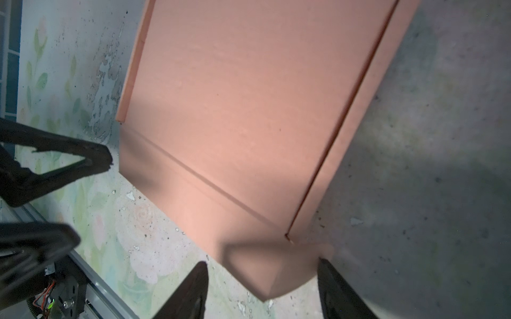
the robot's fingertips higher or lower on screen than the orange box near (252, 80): Lower.
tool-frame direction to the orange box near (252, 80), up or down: Up.
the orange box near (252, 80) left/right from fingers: 2 mm left.
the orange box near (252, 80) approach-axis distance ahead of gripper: 36 mm.
